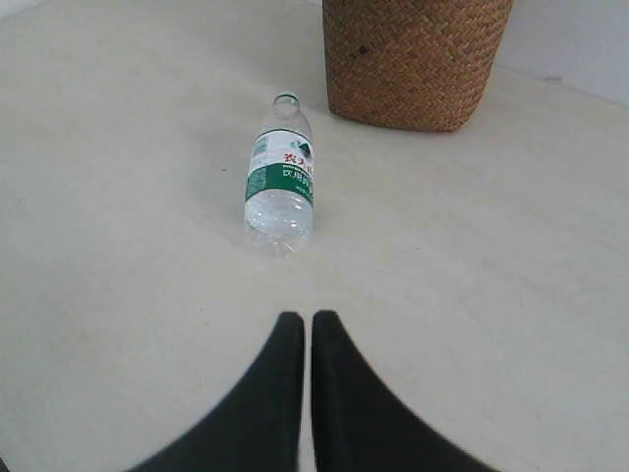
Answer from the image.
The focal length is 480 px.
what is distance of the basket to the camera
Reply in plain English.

The depth at the basket is 49.4 cm.

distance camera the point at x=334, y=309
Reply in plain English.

The depth of the point at x=334, y=309 is 41.2 cm.

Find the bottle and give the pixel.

x=280, y=174

